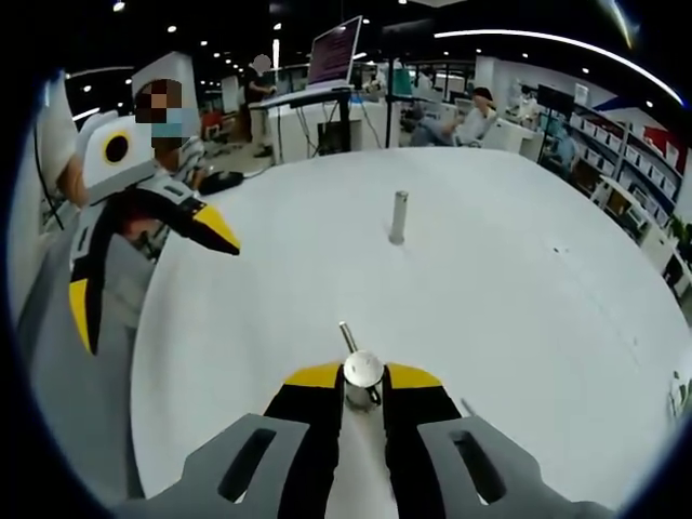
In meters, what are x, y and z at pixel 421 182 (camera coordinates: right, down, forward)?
(0.120, -0.153, 0.401)

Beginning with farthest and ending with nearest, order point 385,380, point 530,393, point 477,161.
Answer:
point 477,161, point 530,393, point 385,380

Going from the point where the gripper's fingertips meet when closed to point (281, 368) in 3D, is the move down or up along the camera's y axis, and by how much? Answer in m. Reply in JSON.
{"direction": "down", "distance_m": 0.020}

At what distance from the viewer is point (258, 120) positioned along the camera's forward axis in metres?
2.71

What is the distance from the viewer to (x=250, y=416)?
0.176 feet

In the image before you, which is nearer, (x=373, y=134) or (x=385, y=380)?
(x=385, y=380)

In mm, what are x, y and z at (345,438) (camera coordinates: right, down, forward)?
(-8, 117, 121)

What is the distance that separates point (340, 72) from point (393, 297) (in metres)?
0.64

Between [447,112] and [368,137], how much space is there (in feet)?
7.13

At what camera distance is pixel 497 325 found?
7.13 inches

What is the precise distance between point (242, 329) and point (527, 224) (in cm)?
43.5

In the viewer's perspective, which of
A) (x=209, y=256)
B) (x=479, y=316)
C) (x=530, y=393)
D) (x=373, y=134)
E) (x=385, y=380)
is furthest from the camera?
(x=373, y=134)

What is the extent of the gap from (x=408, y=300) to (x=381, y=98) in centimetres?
204.3

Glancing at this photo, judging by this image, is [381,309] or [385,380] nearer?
[385,380]

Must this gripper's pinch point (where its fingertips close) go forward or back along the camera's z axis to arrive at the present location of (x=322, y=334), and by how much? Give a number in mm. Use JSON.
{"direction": "forward", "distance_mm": 57}

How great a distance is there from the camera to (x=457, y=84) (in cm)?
371.5

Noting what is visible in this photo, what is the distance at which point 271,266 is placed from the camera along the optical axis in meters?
0.24

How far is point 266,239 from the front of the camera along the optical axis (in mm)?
277

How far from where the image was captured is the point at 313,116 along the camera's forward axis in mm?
1642

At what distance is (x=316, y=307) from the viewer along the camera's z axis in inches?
7.96

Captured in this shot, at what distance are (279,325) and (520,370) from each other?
218 millimetres

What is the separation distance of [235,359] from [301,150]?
2046 millimetres

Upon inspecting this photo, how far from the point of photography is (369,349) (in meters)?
0.17

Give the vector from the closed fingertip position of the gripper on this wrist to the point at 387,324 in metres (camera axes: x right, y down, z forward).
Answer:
(0.022, -0.010, 0.064)

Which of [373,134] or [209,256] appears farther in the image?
[373,134]

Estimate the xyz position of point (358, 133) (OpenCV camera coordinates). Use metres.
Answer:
(0.008, -1.183, 1.845)

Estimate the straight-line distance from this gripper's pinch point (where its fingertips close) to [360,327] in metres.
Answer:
0.06
